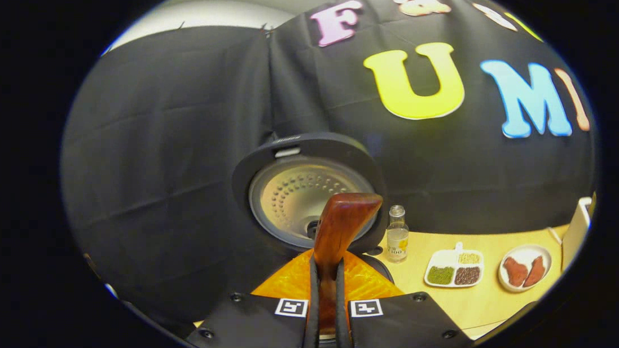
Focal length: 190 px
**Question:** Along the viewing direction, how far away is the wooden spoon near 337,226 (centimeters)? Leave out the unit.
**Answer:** 9.1

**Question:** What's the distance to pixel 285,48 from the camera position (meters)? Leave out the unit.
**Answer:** 0.780

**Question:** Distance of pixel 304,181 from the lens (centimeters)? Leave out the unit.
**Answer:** 23.8

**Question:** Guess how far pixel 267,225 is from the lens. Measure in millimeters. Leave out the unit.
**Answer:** 301

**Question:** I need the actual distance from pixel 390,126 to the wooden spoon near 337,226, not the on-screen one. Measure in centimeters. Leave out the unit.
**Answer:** 57.1

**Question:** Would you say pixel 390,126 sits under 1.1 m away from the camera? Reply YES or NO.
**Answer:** YES

